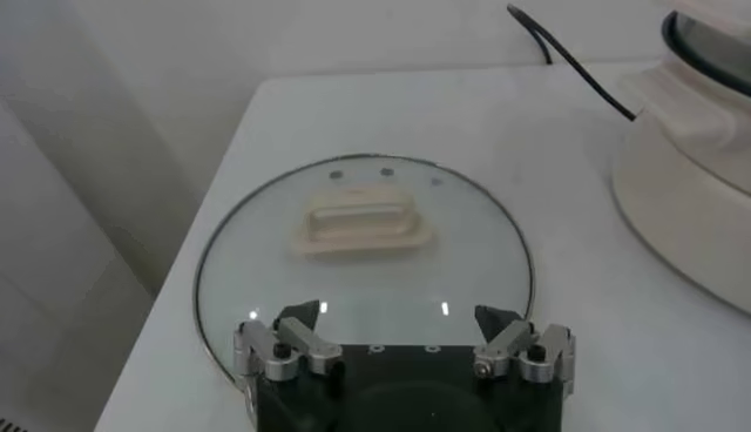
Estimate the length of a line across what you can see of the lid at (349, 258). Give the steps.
Physical span ≈ 28.3 cm
Edges: (196, 279), (519, 235)
Span in the image = sqrt((519 - 196)^2 + (279 - 235)^2) = 326 px
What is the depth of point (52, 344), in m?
0.520
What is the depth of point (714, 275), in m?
0.284
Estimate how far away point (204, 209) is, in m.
0.395
